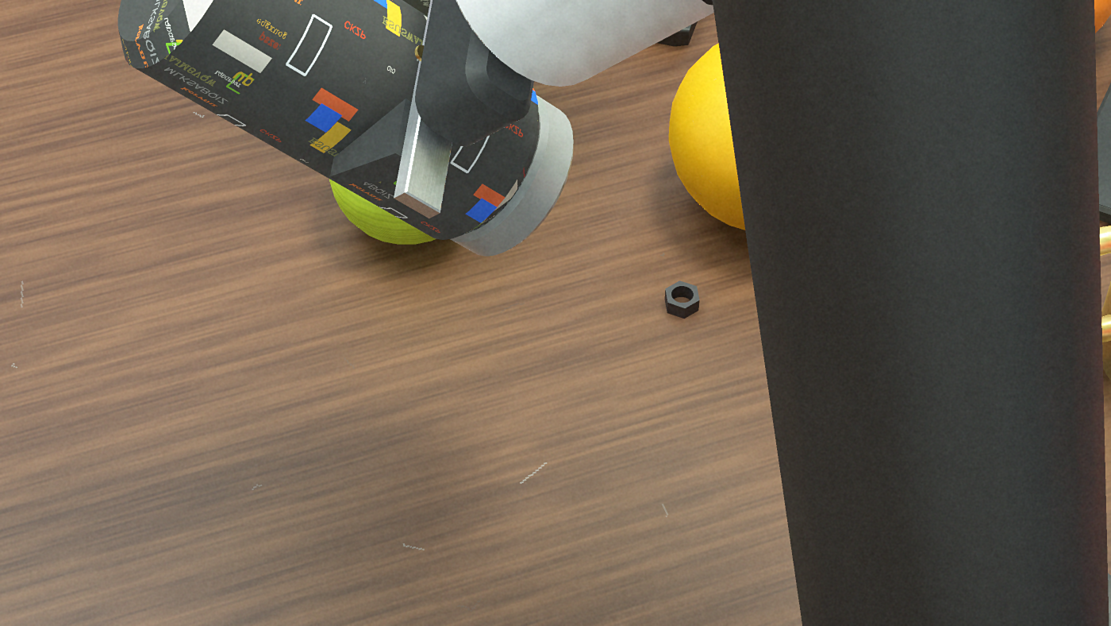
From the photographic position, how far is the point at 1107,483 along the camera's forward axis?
808 millimetres

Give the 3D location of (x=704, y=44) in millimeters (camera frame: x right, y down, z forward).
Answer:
(67, -121, 965)

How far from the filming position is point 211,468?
2.658 feet

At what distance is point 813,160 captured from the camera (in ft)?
1.396

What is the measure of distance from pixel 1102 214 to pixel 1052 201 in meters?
0.475

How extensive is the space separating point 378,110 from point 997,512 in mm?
262

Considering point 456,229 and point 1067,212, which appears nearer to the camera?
point 1067,212

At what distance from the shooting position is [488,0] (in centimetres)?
59.6

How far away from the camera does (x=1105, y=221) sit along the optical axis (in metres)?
0.892

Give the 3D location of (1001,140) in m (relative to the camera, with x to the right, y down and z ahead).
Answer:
(0.087, -0.034, 0.416)

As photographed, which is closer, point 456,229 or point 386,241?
point 456,229

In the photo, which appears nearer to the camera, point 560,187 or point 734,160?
point 560,187

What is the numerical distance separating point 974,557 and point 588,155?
0.462 metres

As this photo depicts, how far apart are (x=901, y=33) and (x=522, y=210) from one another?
30.8cm

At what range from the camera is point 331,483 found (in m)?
0.806

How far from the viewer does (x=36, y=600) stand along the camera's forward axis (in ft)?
2.531

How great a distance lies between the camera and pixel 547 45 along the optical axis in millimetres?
599
